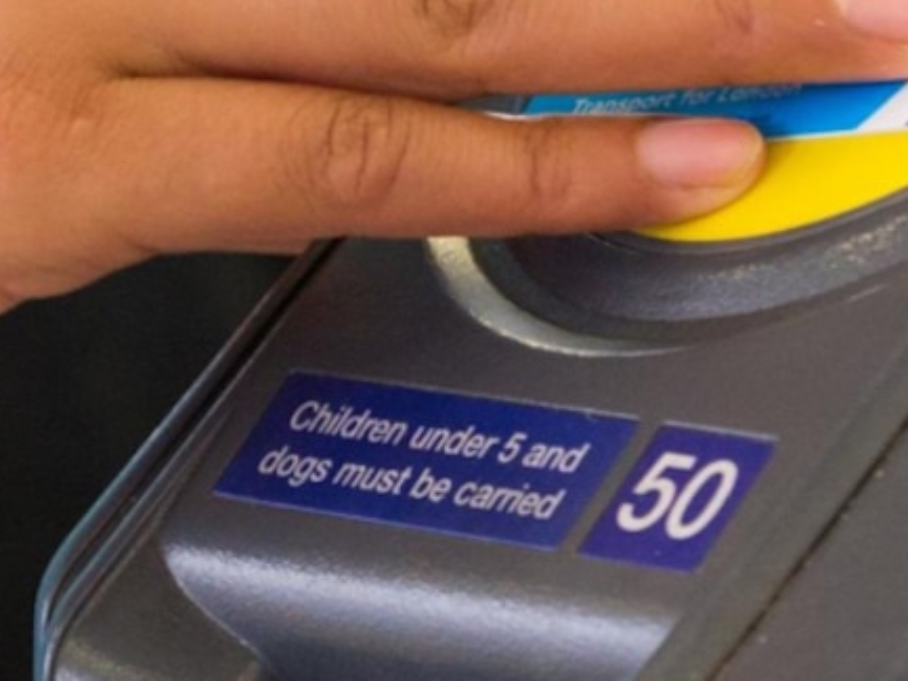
Q1. Estimate the distance between the camera and the blue sign at 428,457. Give it in centimeters.
A1. 52

